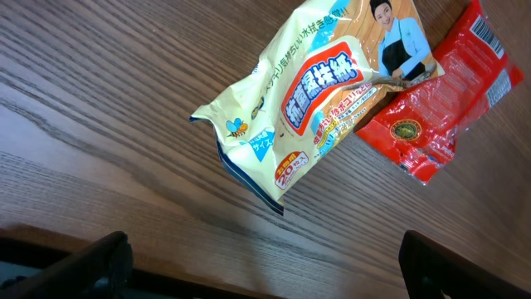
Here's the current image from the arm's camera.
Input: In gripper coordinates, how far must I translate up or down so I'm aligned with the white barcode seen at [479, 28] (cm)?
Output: 6.5 centimeters up.
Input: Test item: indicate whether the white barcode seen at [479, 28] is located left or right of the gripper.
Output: Right.
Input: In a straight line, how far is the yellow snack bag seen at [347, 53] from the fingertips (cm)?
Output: 17.2 centimeters.
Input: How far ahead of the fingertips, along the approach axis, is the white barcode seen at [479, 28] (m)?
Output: 0.201 meters.
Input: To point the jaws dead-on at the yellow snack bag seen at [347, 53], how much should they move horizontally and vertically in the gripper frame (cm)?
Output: 6.4 centimeters to the right, 4.8 centimeters up.
